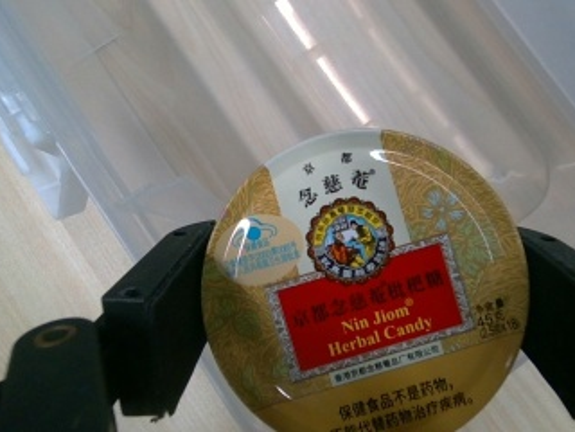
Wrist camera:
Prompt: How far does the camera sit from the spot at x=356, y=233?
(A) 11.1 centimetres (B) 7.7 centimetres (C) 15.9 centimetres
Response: (B)

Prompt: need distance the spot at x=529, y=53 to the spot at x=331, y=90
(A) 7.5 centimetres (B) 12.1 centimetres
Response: (B)

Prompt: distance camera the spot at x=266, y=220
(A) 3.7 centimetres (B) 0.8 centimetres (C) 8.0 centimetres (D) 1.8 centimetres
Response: (C)

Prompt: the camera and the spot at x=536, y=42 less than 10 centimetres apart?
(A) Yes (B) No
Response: (B)

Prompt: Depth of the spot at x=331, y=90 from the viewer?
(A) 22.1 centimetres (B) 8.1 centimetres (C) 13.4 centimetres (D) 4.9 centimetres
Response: (A)

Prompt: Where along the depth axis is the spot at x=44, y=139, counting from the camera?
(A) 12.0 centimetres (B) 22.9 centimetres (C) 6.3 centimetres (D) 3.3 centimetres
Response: (A)

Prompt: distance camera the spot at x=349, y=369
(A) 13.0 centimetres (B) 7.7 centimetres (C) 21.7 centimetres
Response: (B)

